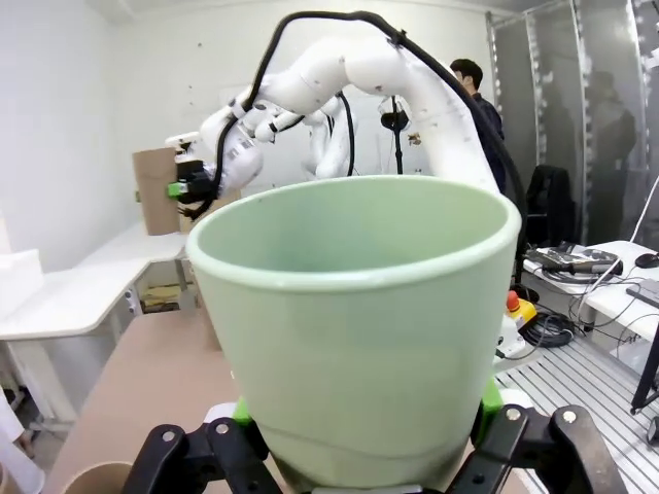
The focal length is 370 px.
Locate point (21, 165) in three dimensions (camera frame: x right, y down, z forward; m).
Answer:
(-1.560, -0.450, 1.381)

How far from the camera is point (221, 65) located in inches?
112.50

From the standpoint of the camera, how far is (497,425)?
0.085 meters

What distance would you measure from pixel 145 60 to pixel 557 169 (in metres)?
3.369

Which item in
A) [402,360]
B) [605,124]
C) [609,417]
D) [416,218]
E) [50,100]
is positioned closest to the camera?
[402,360]

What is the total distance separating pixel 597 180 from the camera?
2.397m

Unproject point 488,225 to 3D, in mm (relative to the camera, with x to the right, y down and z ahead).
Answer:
(43, -8, 96)

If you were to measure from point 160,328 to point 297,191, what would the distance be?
30.32 inches

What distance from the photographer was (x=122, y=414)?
493 mm

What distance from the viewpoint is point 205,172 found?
74.8cm

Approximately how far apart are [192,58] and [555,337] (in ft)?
10.697

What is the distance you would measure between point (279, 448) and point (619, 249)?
1432 mm

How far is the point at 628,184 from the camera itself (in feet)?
6.946

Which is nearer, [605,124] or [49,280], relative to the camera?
[49,280]

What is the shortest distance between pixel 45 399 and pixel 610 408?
257.0 centimetres

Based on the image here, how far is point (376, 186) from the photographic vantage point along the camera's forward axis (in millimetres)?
123

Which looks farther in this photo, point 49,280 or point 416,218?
point 49,280

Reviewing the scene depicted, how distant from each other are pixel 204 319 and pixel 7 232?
1.343 metres

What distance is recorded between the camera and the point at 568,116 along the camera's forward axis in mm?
2533

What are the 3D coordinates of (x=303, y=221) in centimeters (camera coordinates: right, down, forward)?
(-0.9, -1.1, 12.4)

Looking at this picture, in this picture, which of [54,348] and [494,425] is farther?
[54,348]

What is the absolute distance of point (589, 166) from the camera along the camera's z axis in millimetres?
2440

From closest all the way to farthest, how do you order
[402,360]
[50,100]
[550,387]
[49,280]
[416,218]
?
[402,360]
[416,218]
[550,387]
[49,280]
[50,100]
